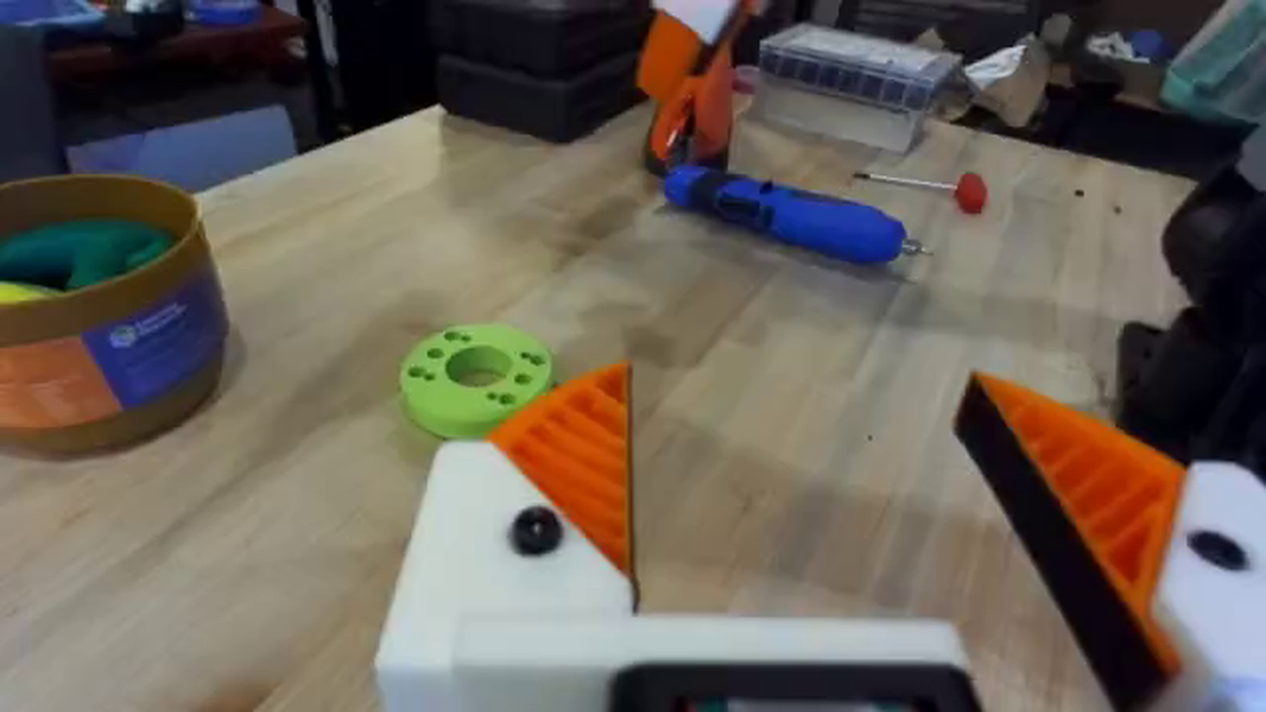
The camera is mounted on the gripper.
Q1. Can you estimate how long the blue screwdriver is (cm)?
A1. about 21 centimetres

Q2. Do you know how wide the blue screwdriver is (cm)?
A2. about 4 centimetres

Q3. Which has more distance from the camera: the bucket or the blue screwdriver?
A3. the blue screwdriver

